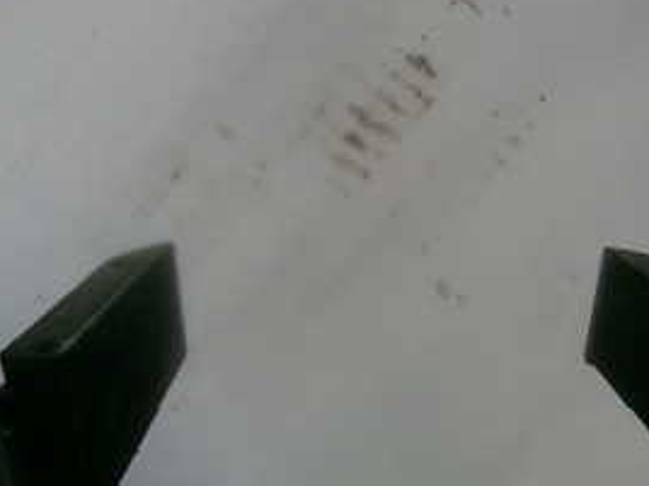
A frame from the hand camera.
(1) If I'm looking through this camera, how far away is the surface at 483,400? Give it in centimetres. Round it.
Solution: 25
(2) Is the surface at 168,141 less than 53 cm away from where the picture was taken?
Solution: Yes.
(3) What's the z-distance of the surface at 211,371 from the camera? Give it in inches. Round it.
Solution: 10
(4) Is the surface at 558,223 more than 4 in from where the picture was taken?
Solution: Yes.
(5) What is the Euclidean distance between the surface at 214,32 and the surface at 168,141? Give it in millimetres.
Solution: 54
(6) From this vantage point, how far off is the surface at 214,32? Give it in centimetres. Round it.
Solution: 25
